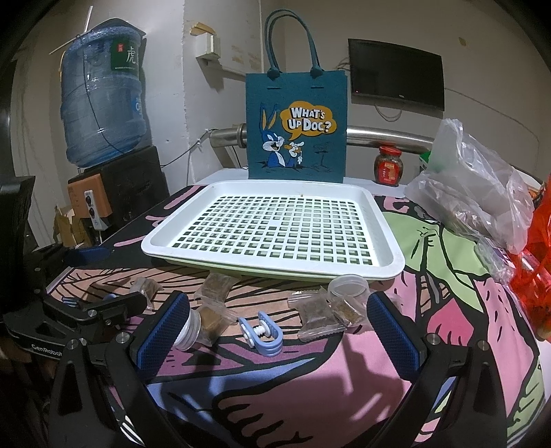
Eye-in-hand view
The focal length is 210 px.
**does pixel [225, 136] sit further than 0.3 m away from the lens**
yes

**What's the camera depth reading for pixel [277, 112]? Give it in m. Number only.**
0.476

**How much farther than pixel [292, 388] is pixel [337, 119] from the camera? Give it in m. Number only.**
0.311

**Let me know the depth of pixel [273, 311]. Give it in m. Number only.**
0.192

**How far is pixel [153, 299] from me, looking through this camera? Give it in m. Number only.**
0.199

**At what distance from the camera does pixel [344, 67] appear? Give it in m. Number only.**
1.167

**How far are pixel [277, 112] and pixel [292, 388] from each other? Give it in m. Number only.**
0.546

